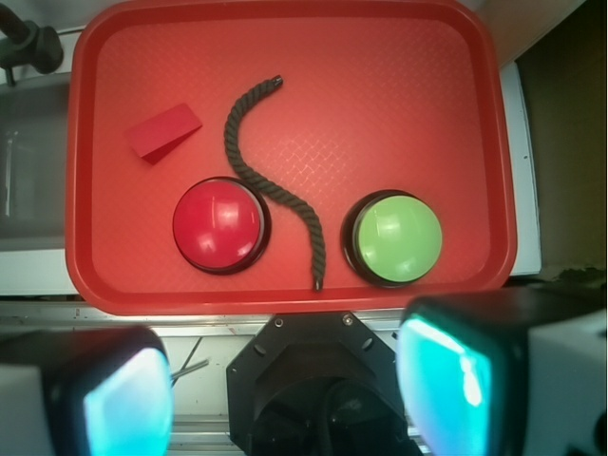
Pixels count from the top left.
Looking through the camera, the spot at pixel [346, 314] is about 267 millimeters away.
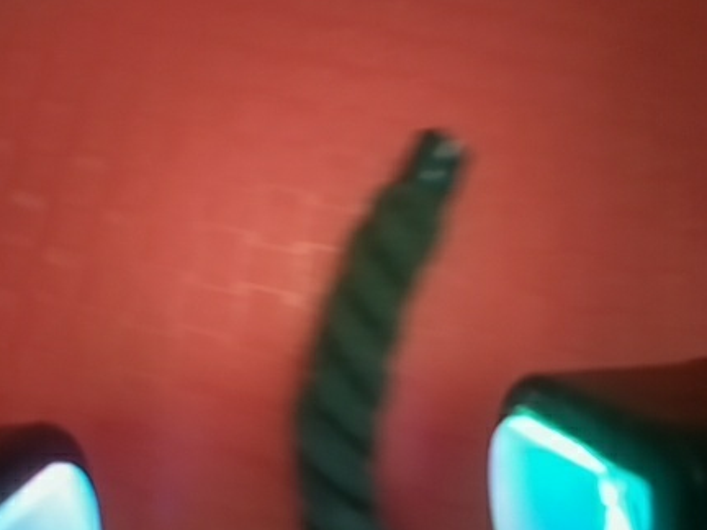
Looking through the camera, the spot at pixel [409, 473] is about 90 millimeters away.
